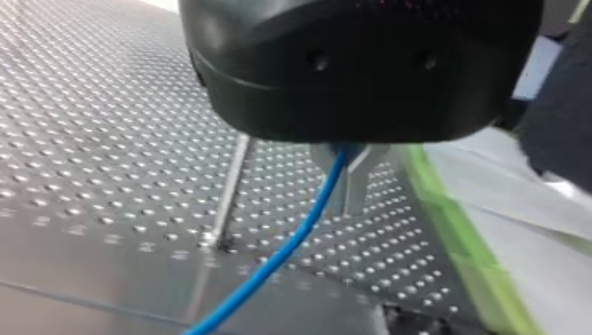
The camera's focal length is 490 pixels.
closer: the desk seen at 58,132 or the thin metal post seen at 230,183: The thin metal post
far object the spot at pixel 188,238 vs the spot at pixel 190,316: The spot at pixel 188,238
the spot at pixel 332,255–the thin metal post seen at 230,183 distance: 0.099 m
the spot at pixel 50,316 camera distance: 0.229 m
